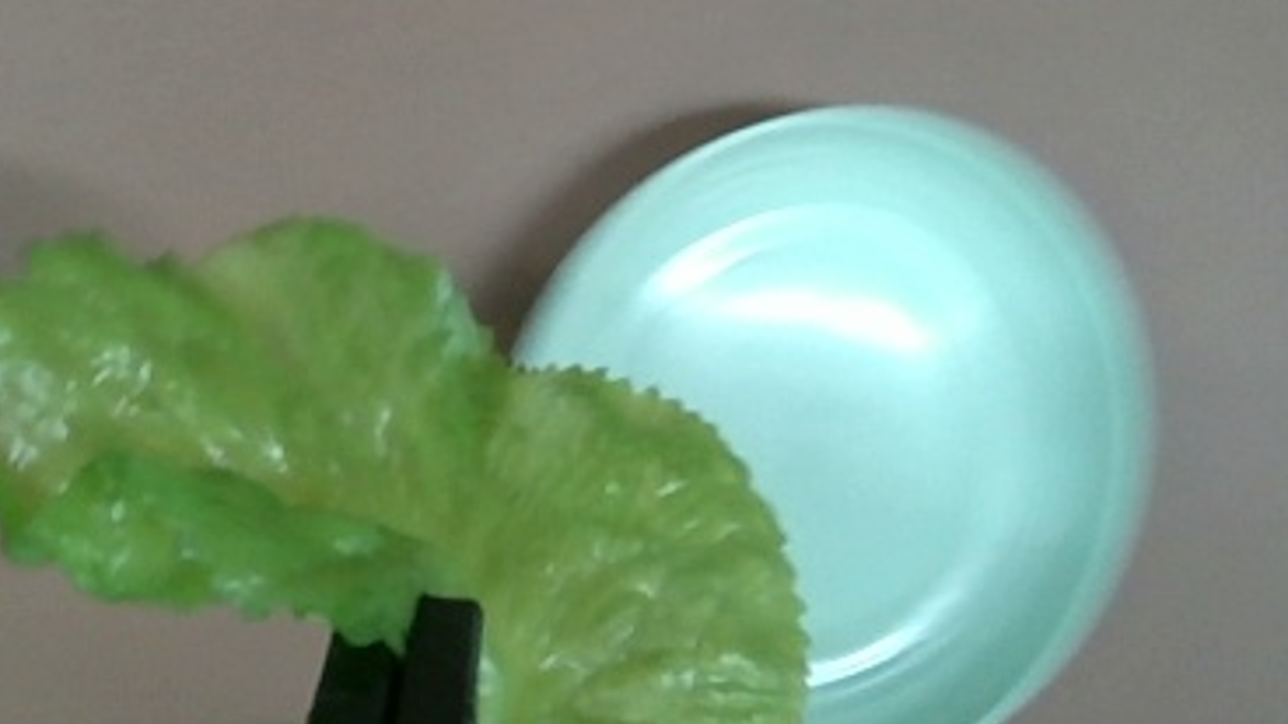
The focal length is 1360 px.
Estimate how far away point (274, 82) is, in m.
0.367
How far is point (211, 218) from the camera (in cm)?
36.4
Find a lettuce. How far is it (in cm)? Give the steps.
Pixel: (281, 424)
Endpoints: (328, 621), (460, 297)
Apparent size = √((460 - 328)² + (621 - 297)²) = 350 px
Real size ≈ 5.0 cm
Depth = focal length × real size / apparent size = 1360 × 5.0 / 350 = 19.4 cm
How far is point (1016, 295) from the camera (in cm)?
40.8
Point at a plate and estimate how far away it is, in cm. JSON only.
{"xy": [894, 313], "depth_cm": 40.6}
